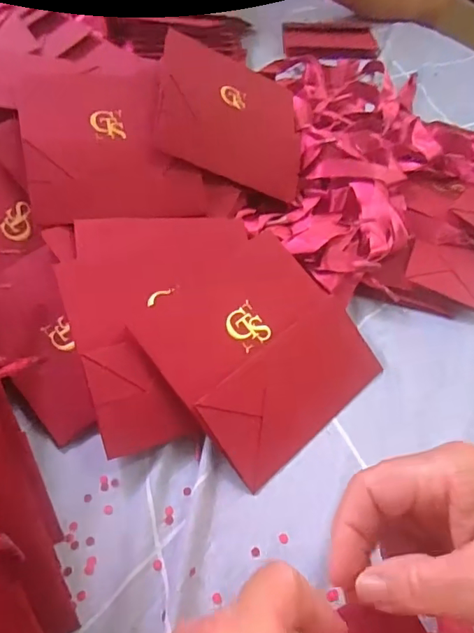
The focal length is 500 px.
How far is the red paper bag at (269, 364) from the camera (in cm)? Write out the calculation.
Endpoints: (142, 256), (294, 456)
True size ~ 18.0 cm
Size in the image = sqrt((294 - 142)**2 + (456 - 256)**2) = 251 px
Distance from the camera = focal length * true size / size in the image = 500 * 18.0 / 251 = 35.9 cm
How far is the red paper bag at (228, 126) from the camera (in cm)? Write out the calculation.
Endpoints: (169, 30), (293, 201)
True size ~ 19.5 cm
Size in the image = sqrt((293 - 169)**2 + (201 - 30)**2) = 211 px
Distance from the camera = focal length * true size / size in the image = 500 * 19.5 / 211 = 46.2 cm
